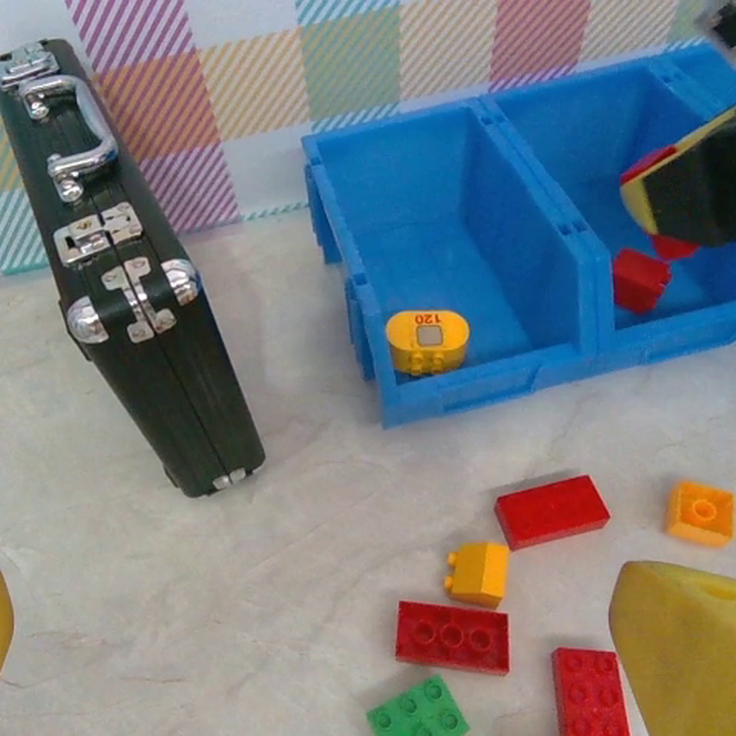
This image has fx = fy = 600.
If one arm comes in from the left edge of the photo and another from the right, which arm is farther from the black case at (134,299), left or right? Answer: right
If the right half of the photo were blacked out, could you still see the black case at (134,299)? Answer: yes
